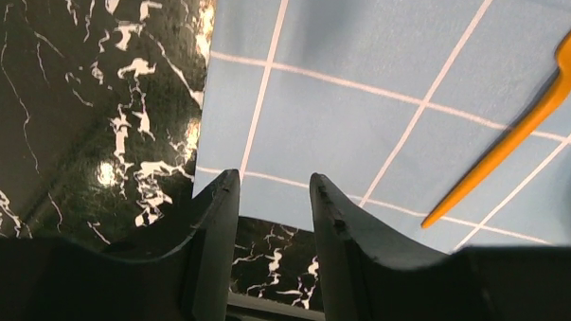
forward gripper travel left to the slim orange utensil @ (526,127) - 4.2cm
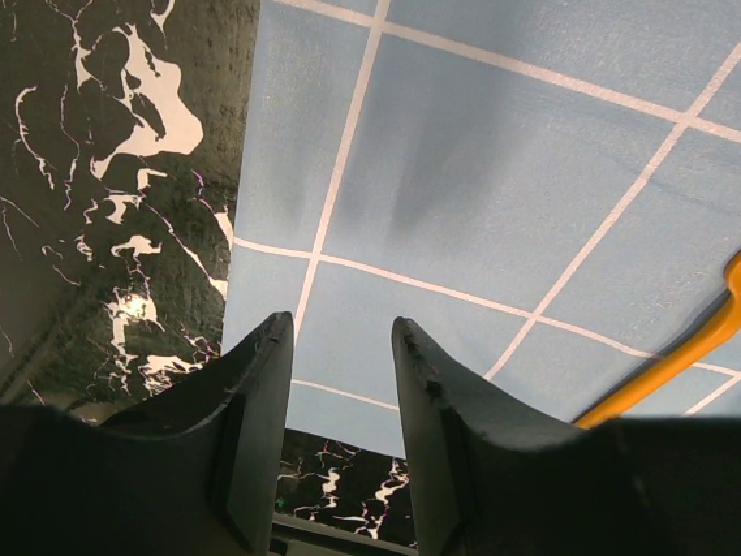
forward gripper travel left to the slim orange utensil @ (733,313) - 1.1cm
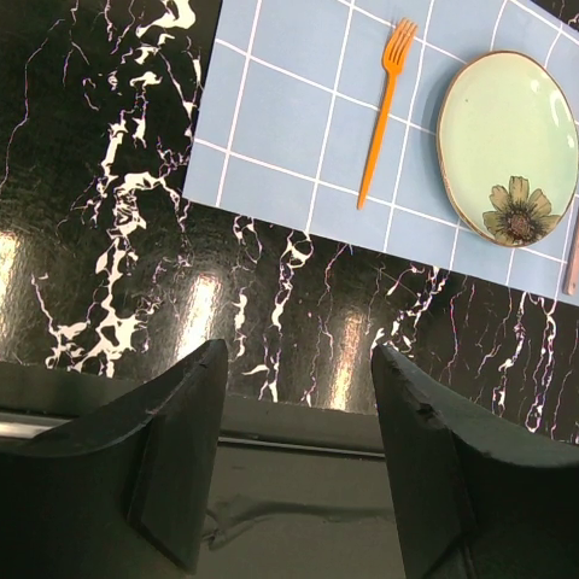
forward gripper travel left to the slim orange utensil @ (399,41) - 38.4cm
